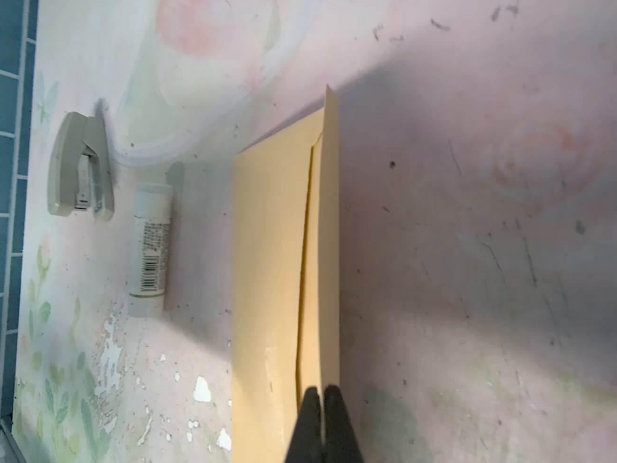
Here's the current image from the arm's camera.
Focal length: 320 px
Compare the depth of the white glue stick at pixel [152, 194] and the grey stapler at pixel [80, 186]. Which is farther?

the grey stapler

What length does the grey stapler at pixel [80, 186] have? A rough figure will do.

96 mm

